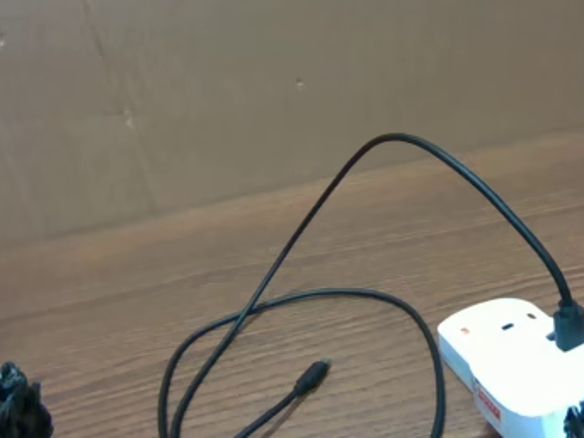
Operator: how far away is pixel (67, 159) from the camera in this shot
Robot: 62.8 cm
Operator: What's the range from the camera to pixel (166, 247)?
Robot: 57.1 cm
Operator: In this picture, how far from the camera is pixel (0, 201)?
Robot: 65.1 cm
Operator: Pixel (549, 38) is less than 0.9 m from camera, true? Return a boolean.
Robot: true
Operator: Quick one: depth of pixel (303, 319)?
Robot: 41.7 cm
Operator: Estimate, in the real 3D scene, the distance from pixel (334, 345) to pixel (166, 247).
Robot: 25.1 cm
